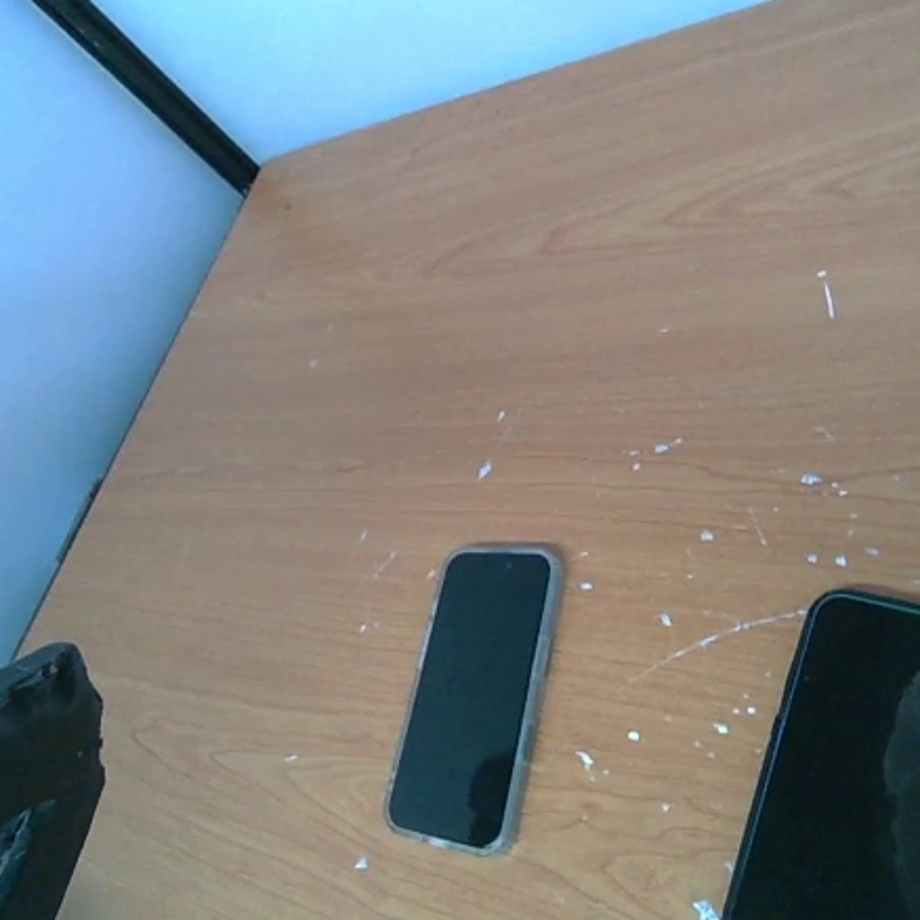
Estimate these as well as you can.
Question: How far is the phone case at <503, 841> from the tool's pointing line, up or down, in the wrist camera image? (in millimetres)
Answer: down by 278

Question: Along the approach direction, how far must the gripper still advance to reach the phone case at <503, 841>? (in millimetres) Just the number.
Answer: 173

